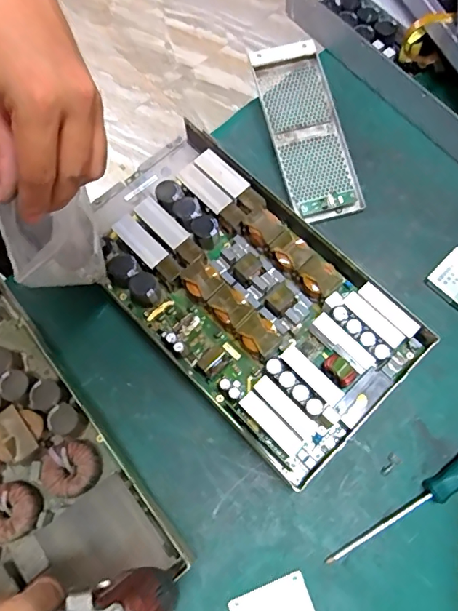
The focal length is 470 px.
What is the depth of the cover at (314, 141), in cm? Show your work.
Edges: (279, 45), (332, 217)
Real size ≈ 21.8 cm
Size in the image = √((332 - 279)² + (217 - 45)²) = 180 px
Depth = focal length × real size / size in the image = 470 × 21.8 / 180 = 56.9 cm
